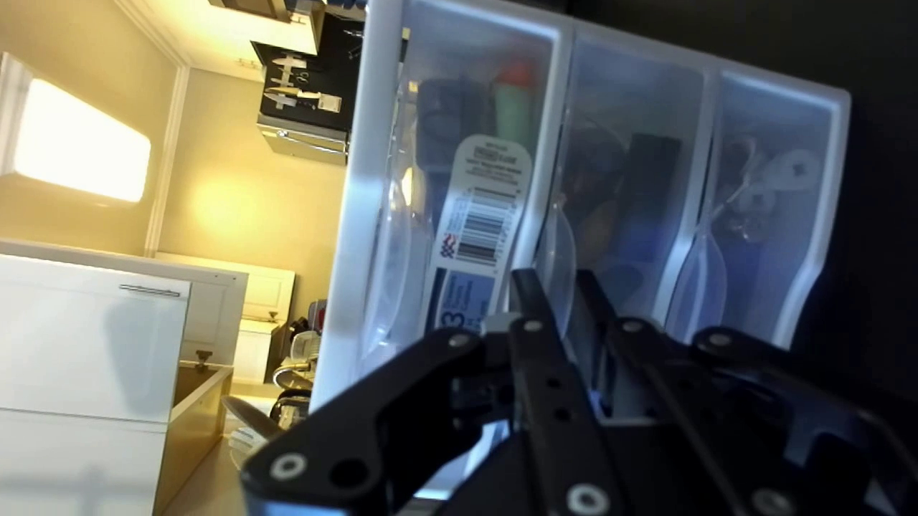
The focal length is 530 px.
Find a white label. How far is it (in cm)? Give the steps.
Position in the image: (492, 162)
Edges: (438, 227), (511, 245)
Size in the image = √((511 - 438)² + (245 - 227)²) = 75 px
Real size ≈ 2.4 cm
Distance = focal length · real size / size in the image = 530 · 2.4 / 75 = 17.0 cm
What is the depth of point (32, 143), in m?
2.353
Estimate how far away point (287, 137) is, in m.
3.485
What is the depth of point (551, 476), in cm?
7.3
